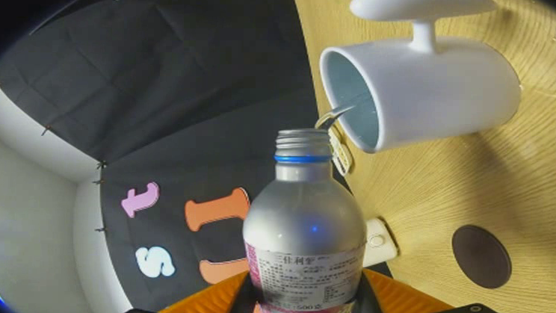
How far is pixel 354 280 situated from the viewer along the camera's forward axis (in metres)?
0.102

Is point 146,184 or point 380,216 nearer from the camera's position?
point 380,216

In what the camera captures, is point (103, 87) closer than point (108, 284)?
Yes

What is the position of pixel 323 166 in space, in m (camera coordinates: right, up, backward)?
(0.020, -0.005, -0.108)

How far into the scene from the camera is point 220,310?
85 millimetres

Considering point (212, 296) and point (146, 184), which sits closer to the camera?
point (212, 296)

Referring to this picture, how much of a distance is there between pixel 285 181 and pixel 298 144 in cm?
2.0

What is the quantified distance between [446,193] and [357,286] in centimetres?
17.6

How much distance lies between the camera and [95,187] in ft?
5.103

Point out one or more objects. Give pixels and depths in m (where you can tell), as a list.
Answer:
- round dark brown coaster (480,256): 0.163 m
- pale wood-grain table (530,155)
- bottle (302,237): 0.093 m
- white cup (433,95)
- white room wall (15,200)

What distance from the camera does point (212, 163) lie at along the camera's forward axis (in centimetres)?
105.6

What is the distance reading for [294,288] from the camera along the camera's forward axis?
95mm

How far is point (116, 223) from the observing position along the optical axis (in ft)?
3.547

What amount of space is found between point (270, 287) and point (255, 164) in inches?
36.15

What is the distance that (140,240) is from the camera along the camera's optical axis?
100.8cm

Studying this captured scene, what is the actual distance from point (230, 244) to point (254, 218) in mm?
909

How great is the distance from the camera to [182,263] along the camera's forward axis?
0.924 m

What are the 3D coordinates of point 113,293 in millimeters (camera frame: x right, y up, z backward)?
(-1233, -1054, -1192)
